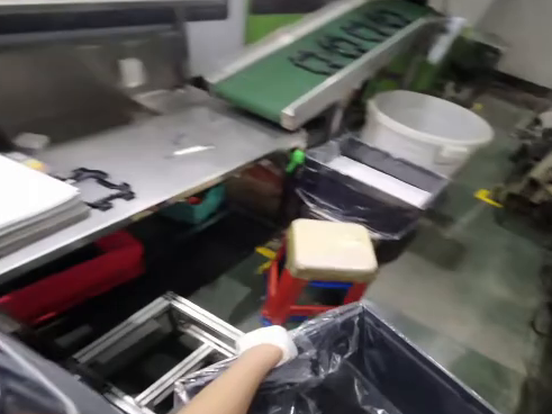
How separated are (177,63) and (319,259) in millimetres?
1095

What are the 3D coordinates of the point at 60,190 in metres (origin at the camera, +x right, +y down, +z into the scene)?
(-0.449, -0.034, 0.880)

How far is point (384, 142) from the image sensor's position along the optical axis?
1.69 meters

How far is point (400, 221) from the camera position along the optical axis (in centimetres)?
143.2

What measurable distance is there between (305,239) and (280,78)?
78.1cm

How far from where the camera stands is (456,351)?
138.4 centimetres

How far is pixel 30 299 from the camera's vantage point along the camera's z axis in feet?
3.73

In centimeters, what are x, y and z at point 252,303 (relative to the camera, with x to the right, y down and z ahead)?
(-10.2, 58.8, 163.1)

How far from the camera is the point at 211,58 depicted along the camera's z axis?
1611 mm

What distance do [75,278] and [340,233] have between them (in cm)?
88.2

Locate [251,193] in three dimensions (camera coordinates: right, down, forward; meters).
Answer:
(-0.100, -0.072, 1.833)

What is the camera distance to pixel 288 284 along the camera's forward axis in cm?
130.6

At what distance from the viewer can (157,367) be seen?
129.7 centimetres

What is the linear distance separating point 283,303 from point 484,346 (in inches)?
43.17

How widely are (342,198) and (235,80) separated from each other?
68.3cm

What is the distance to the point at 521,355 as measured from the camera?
1.63m

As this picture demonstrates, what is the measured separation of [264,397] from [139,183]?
30.11 inches

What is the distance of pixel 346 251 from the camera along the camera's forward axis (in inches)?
49.16
